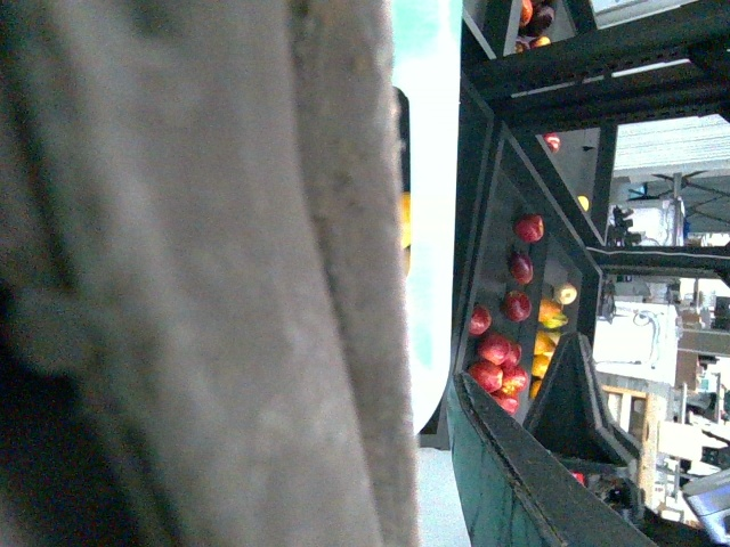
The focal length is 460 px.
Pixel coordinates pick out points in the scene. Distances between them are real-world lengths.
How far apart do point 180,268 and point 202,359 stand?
0.01 meters

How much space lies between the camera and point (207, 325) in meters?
0.06

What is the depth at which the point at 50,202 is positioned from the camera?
5.4cm

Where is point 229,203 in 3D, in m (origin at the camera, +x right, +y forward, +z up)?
(-0.018, 0.062, 0.010)

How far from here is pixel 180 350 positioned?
0.06 m

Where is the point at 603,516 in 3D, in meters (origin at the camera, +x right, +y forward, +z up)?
(0.032, 0.060, -0.032)

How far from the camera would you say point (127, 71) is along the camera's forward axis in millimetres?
54

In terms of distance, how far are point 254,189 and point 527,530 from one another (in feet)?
0.21

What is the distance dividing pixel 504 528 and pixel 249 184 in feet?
0.22

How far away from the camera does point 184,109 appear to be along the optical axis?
0.06 m

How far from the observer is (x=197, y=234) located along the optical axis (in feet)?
0.20

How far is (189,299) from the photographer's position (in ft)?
0.20

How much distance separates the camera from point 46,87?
0.05 m
